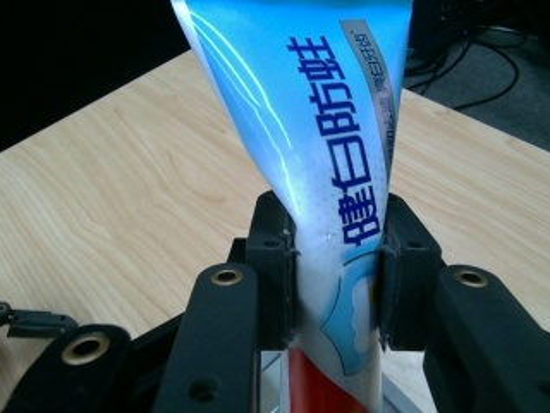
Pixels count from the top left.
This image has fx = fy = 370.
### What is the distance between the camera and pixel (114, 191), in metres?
Depth: 0.368 m.

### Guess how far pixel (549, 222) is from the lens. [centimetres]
I'd estimate 28.3 cm.

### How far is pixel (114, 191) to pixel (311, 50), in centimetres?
Looks like 33.0 cm.

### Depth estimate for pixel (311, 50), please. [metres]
0.081 m.

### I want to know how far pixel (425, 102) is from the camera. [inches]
Approximately 15.3 in.

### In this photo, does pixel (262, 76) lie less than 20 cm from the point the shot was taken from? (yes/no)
yes

